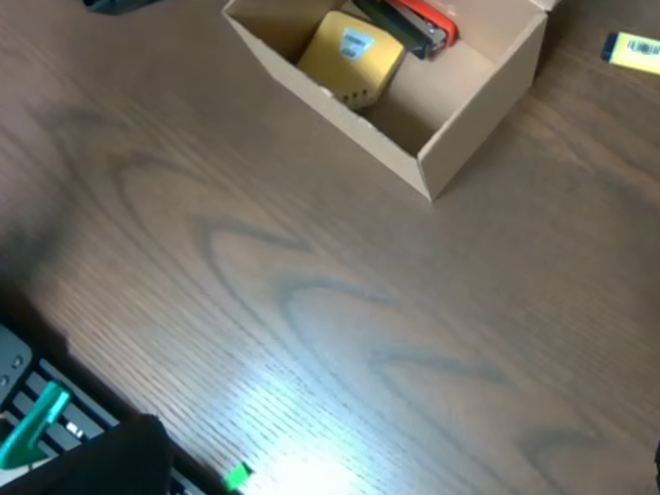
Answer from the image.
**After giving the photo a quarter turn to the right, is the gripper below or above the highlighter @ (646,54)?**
Above.

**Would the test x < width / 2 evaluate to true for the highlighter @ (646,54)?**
No.

